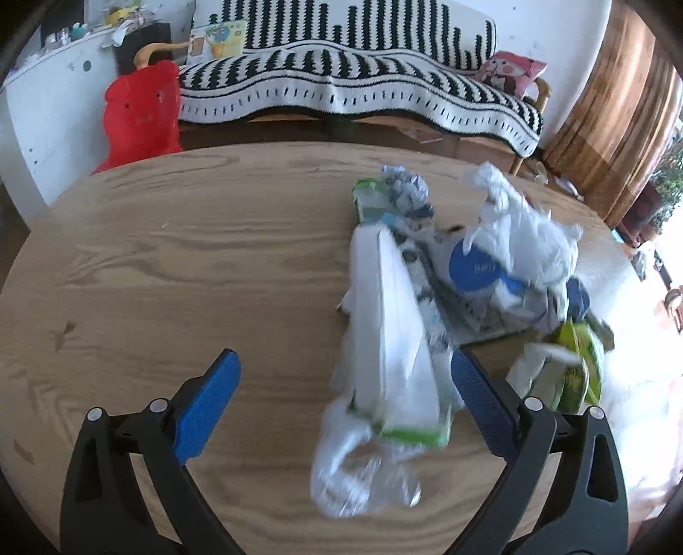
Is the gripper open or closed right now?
It is open.

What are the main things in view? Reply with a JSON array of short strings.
["wooden table", "white and green carton", "crumpled plastic bags and wrappers", "red chair", "bench with black and white patterned cover", "pink patterned cushion", "brown curtain", "gripper with blue pads"]

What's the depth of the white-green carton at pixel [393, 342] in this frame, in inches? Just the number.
4.1

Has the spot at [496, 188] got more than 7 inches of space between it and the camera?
No

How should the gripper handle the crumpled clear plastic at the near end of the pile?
Pinch a bunched part and lift slowly.

